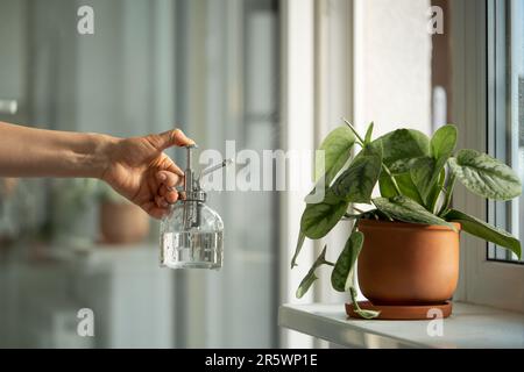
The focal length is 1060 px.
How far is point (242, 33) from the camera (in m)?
2.03
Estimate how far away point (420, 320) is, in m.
1.34
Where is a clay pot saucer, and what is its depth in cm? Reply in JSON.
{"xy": [403, 310], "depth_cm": 134.2}
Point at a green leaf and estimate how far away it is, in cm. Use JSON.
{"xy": [409, 212], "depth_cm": 131.6}
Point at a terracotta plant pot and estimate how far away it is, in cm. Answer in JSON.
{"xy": [408, 263], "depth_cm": 133.1}
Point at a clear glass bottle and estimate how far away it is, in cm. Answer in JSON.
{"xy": [192, 228], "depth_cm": 140.5}
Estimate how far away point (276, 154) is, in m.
1.96
